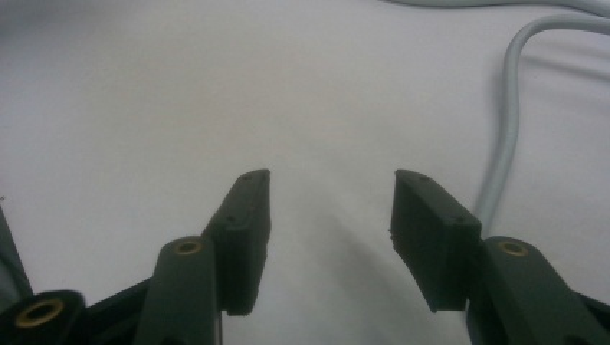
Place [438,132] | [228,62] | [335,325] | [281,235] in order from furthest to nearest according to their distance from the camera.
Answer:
[228,62], [438,132], [281,235], [335,325]

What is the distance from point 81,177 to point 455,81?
0.226 m

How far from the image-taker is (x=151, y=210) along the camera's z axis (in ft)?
0.531

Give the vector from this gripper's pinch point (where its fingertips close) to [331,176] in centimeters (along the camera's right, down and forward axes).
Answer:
(0.5, -0.5, 4.9)

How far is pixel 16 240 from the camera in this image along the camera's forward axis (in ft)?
0.527

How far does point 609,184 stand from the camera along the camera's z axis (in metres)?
0.145

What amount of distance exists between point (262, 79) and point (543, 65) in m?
0.171

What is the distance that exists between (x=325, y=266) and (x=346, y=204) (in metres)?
0.032

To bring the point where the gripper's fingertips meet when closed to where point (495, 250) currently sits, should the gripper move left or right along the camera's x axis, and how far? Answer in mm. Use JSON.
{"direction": "right", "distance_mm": 32}

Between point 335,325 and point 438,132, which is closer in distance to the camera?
point 335,325

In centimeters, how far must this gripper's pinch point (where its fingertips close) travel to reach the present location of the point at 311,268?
4.5

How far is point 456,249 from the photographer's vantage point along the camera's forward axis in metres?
0.071

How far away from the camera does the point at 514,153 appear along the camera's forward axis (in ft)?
0.518

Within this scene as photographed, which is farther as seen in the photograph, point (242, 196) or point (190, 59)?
point (190, 59)

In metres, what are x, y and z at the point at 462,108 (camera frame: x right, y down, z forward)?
(0.089, -0.036, 0.176)

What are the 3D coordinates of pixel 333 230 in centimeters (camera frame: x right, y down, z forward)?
(1.3, 2.7, 14.7)

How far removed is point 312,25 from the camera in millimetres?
227

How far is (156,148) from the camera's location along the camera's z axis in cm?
18.3

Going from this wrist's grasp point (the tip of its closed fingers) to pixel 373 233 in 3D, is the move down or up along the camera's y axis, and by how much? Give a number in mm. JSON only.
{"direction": "down", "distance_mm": 22}

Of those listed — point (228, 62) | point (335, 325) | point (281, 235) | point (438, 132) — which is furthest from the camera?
point (228, 62)

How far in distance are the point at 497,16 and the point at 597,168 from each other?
12.4 cm

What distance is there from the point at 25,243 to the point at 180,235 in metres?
0.083

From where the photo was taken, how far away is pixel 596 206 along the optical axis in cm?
14.0

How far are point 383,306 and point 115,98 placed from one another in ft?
0.681

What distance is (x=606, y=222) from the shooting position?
136 millimetres

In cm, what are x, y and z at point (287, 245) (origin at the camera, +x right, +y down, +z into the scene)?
(-0.8, 3.4, 14.5)
